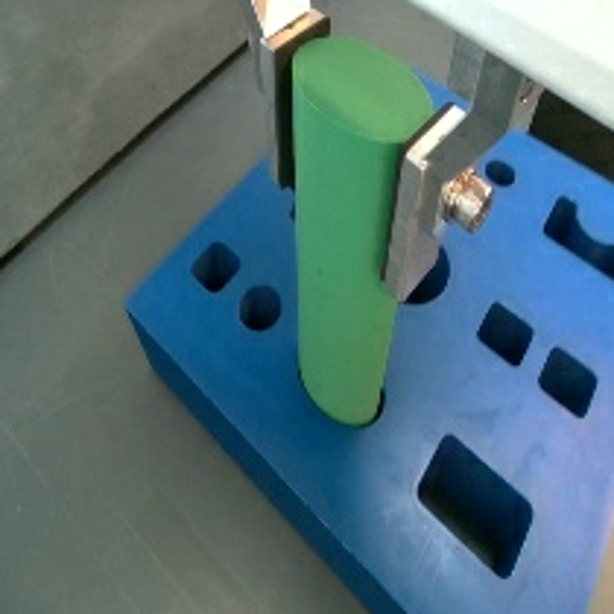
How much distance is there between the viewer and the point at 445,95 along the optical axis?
12.16 inches

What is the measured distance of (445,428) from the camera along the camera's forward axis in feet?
0.674

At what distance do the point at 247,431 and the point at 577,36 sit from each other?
0.173 meters

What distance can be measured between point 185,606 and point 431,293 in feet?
0.609

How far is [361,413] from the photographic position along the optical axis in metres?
0.202

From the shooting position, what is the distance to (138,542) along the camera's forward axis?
0.237 metres

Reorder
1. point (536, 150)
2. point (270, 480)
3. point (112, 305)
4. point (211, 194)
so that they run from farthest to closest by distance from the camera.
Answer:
1. point (211, 194)
2. point (112, 305)
3. point (536, 150)
4. point (270, 480)

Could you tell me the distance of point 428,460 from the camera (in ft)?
0.653

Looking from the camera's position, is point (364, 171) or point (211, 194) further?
point (211, 194)

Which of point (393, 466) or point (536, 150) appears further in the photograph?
point (536, 150)

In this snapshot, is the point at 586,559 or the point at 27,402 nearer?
the point at 586,559

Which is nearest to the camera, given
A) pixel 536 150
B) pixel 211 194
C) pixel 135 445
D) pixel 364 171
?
pixel 364 171

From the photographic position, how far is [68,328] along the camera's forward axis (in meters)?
0.299

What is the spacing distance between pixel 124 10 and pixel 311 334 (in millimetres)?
304

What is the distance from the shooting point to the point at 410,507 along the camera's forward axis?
0.625ft

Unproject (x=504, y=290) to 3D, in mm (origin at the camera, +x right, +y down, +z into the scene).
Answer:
(104, -6, 238)

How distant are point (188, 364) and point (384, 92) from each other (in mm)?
143

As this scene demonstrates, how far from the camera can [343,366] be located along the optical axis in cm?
17.9

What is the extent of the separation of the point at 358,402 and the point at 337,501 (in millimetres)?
32

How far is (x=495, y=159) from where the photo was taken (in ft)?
0.931

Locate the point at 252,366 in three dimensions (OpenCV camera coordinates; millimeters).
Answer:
(-26, 22, 223)

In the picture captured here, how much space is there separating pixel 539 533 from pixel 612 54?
0.162 metres

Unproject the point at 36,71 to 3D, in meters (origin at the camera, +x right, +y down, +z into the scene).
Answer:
(-0.195, -0.128, 0.332)
